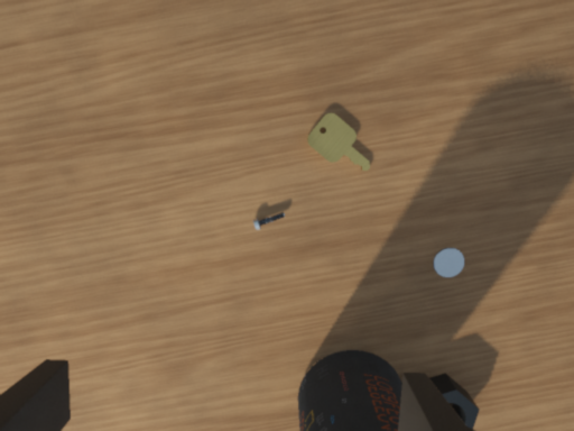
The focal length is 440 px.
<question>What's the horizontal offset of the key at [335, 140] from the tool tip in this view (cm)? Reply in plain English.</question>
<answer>The lateral move that lines the hand up with the key at [335, 140] is 4.5 centimeters right.</answer>
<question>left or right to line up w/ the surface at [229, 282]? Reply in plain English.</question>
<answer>In this image, the surface at [229, 282] sits on the gripper's left.</answer>
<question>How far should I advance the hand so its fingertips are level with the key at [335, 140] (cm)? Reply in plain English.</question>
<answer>In the pointing direction, the distance still to close between the jaws and the key at [335, 140] is 16.9 centimeters.</answer>
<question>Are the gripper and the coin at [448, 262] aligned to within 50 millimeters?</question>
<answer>No.</answer>
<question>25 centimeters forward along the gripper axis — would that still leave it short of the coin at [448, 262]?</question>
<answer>No.</answer>
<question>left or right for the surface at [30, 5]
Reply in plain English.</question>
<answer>Compared with the jaws, the surface at [30, 5] is off to the left.</answer>
